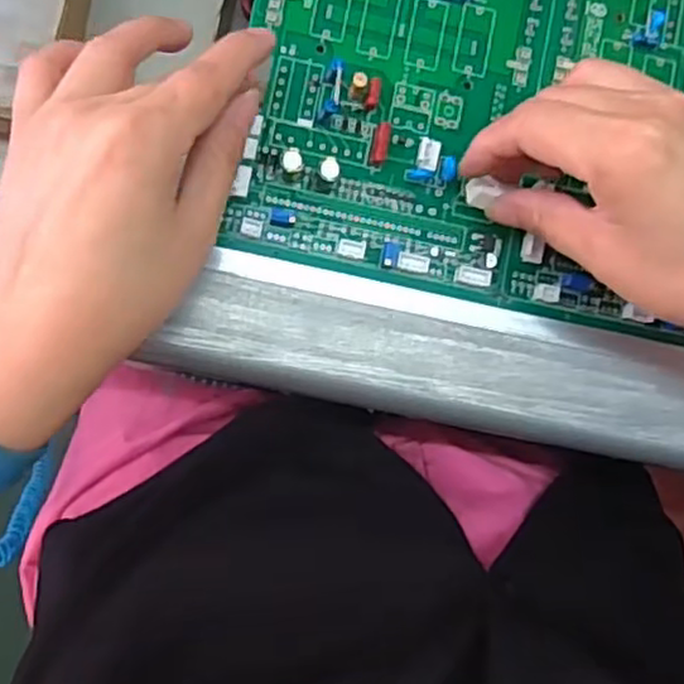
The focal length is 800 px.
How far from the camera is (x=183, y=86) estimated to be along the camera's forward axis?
0.823 feet

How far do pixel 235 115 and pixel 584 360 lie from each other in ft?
0.538

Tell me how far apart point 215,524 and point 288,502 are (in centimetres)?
3.7

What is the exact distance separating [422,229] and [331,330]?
58mm

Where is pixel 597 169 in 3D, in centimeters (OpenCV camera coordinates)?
(8.0, -5.5, 24.9)

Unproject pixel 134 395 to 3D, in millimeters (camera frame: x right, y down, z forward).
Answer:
(-119, 29, 462)

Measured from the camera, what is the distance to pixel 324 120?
0.317 metres

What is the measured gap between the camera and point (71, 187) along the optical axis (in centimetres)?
23.7

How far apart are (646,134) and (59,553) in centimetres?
37.1

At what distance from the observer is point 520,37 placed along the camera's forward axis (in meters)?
0.329

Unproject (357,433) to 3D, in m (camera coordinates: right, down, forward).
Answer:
(0.008, 0.046, 0.418)

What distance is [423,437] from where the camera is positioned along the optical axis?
44.4 centimetres

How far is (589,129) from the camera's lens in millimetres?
249

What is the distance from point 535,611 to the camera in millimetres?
343

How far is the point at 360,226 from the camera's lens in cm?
31.8

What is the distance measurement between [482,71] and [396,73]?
36mm

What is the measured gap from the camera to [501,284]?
325 millimetres
